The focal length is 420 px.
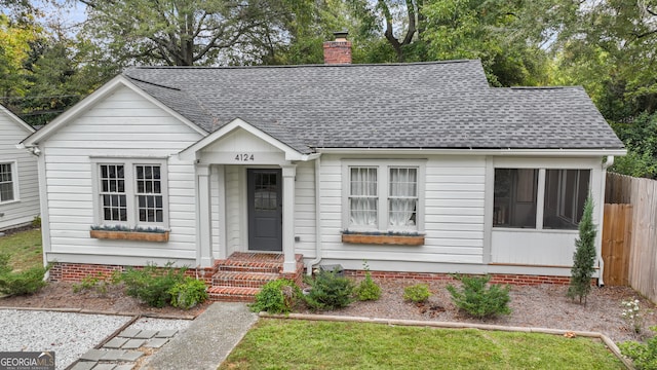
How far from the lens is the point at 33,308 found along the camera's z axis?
8.55 meters

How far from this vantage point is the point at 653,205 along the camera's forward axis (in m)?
8.48

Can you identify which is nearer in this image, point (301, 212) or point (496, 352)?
point (496, 352)

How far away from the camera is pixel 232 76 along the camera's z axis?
13.9m

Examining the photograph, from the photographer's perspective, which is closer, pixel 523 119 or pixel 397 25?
pixel 523 119

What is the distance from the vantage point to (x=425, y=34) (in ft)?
71.6

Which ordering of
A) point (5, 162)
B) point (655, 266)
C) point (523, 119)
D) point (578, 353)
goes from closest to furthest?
point (578, 353) < point (655, 266) < point (523, 119) < point (5, 162)

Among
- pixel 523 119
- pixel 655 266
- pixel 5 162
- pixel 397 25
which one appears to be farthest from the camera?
pixel 397 25

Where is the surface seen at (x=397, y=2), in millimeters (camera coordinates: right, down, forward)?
(3975, -10453, 24328)

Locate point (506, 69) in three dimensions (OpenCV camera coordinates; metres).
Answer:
(10.59, -6.86, 25.20)

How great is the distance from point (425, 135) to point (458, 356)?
17.1 ft

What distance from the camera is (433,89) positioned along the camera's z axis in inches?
466

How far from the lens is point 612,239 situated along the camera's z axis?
955 cm

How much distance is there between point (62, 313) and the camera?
27.3ft

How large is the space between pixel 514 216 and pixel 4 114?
17.7 metres

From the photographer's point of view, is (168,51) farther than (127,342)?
Yes

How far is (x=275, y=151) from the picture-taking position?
8.94m

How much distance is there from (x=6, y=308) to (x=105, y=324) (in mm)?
2526

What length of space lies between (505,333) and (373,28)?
21374 mm

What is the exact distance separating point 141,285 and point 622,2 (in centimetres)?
1810

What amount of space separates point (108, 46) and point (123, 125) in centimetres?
1626

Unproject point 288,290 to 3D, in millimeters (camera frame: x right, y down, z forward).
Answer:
(-773, 2059, 8297)

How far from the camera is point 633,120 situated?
18703 mm
